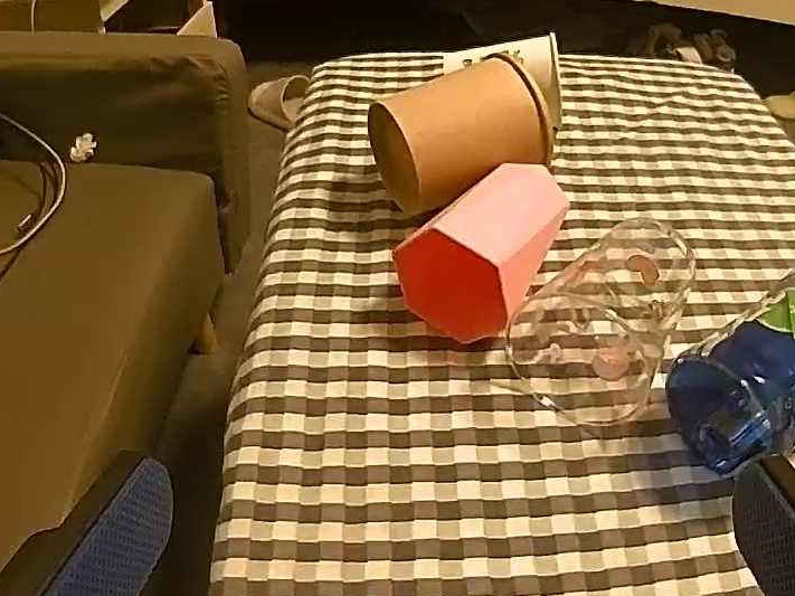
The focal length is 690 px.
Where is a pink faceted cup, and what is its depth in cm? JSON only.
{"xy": [481, 251], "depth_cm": 32.0}
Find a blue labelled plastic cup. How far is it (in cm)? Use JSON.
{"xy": [777, 370], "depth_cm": 27.1}
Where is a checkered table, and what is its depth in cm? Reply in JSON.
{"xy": [475, 573], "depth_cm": 26.7}
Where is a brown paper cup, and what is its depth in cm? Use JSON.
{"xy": [458, 148], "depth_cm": 38.8}
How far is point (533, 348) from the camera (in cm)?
35.7
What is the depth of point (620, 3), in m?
1.598
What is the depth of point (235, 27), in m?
1.654
